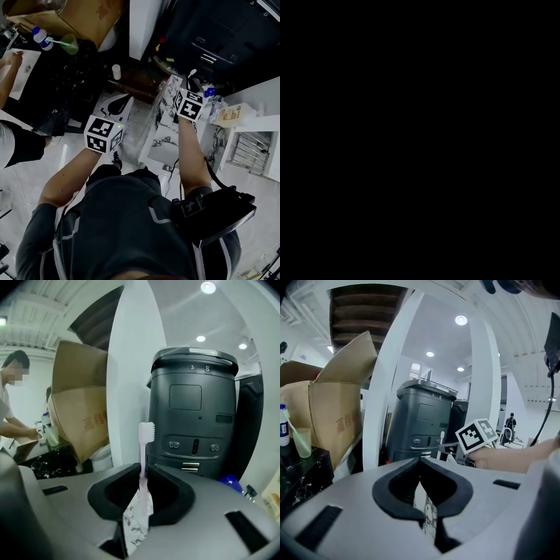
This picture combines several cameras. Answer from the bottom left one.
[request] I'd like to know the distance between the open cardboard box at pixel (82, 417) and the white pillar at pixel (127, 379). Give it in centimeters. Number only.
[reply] 38.6
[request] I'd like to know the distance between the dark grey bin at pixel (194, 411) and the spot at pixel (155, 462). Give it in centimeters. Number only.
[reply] 38.0
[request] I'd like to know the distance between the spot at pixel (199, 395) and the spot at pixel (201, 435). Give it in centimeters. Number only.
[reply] 20.6
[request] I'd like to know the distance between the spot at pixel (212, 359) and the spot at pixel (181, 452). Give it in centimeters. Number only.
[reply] 50.5
